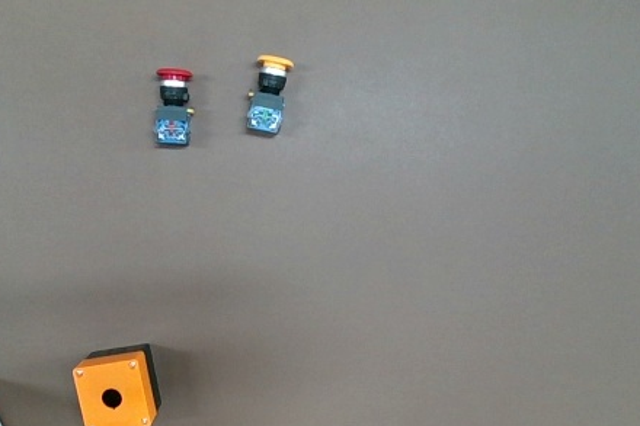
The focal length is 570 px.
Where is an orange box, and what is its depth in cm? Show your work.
Position in the image: (115, 380)
Edges: (78, 397), (157, 383)
Apparent span = sqrt((157 - 78)**2 + (397 - 383)**2) = 80 px
Actual span ~ 8.6 cm
Depth = focal length * actual span / apparent span = 570 * 8.6 / 80 = 61.3 cm
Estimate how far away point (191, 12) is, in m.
0.601
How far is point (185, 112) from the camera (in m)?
0.592
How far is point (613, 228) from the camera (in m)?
0.632
